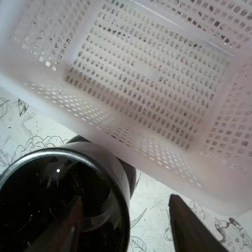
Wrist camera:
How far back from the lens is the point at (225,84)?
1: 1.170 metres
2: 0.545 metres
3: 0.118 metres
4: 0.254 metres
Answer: 4
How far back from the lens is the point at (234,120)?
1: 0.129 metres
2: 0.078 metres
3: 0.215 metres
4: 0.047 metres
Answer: 3
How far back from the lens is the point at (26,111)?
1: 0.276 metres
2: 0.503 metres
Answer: 1
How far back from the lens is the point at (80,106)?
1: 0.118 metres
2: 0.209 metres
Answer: 2
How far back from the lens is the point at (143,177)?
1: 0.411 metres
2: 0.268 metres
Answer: 2
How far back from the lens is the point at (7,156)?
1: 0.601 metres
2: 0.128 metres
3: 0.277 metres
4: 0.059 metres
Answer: 3
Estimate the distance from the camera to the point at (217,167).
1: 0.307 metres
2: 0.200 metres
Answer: 2
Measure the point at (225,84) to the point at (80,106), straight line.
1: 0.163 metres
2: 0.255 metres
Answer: 2
